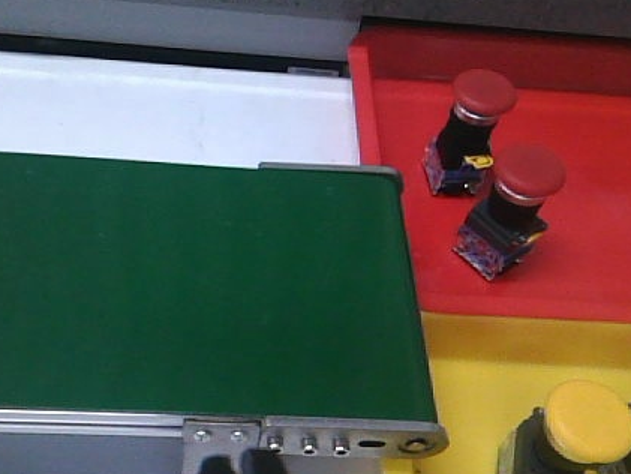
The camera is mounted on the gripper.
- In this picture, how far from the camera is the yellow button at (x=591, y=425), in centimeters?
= 31.0
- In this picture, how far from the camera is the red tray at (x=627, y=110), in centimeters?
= 56.0
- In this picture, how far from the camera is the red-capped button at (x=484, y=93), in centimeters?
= 43.8
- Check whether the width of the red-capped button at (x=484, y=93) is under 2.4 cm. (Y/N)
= N.
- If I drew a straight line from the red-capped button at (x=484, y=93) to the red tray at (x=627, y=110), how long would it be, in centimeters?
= 19.2
